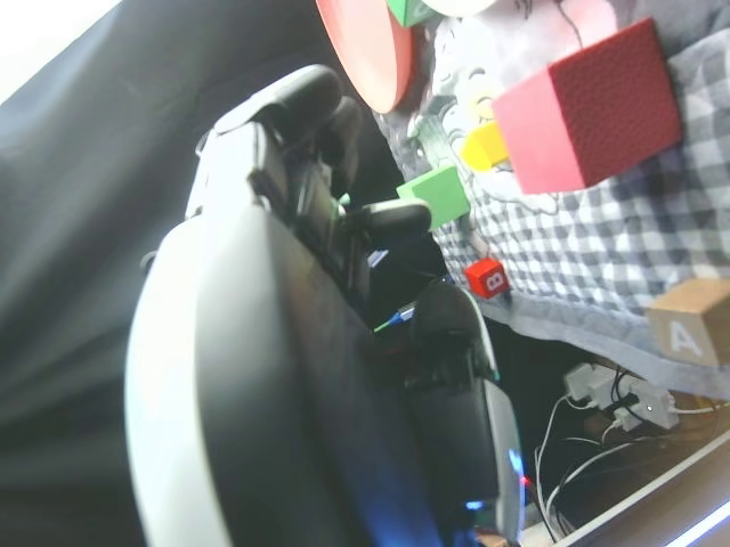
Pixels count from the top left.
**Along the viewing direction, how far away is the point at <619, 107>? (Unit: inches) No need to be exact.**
5 in

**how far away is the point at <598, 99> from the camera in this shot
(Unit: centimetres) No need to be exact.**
12 cm

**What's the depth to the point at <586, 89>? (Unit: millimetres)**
120 mm

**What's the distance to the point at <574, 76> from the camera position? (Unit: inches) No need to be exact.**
5 in

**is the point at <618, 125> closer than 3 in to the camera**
No

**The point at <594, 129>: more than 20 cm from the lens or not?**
No

